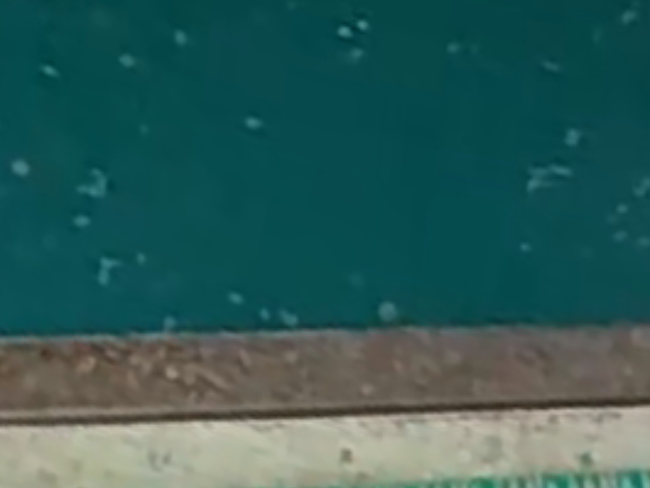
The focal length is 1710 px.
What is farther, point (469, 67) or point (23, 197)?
point (469, 67)

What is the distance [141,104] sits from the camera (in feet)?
1.152

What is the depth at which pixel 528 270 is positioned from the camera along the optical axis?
12.72 inches

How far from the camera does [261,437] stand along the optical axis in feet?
0.859

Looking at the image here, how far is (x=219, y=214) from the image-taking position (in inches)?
12.85

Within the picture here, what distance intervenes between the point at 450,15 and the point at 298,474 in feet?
0.461

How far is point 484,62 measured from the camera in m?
0.367

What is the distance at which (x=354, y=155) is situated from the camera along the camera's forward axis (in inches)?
13.58

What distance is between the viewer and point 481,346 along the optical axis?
10.42 inches

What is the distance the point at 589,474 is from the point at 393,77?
0.395 feet

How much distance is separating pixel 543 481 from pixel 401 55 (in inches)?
4.97

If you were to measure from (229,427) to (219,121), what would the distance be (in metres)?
0.101

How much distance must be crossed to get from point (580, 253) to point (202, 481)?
9.6cm

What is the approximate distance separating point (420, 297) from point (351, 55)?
0.239ft

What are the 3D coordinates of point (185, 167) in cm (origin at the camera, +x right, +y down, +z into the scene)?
(-2.7, -1.5, 33.6)

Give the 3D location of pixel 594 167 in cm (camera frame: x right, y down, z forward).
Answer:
(5.4, -1.5, 34.3)

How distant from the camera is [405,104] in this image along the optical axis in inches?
14.13

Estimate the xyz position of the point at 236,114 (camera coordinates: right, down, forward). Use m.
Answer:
(-0.018, -0.026, 0.349)

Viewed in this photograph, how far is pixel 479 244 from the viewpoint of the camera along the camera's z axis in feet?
1.070
